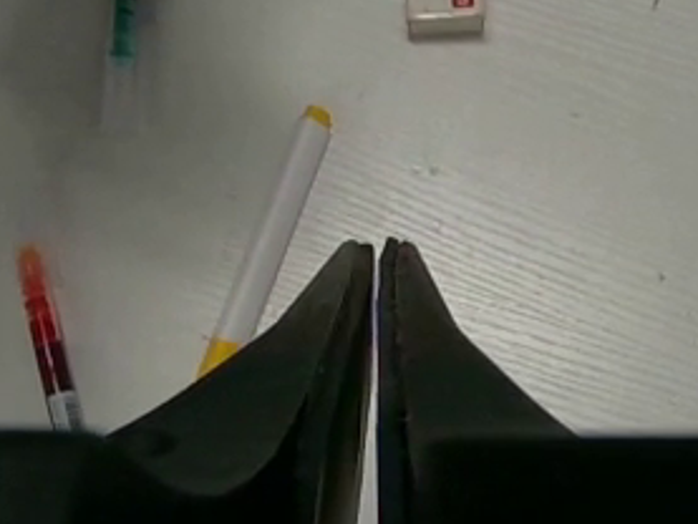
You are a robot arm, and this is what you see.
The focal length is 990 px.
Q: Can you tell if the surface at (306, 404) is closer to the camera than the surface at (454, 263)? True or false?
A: true
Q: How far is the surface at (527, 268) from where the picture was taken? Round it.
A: 35 cm
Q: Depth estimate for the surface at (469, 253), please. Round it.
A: 36 cm
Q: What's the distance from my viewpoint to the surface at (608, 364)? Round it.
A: 34 cm
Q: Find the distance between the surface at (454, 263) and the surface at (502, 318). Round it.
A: 3 cm
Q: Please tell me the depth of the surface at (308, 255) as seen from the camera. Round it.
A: 36 cm
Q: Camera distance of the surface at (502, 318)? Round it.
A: 35 cm
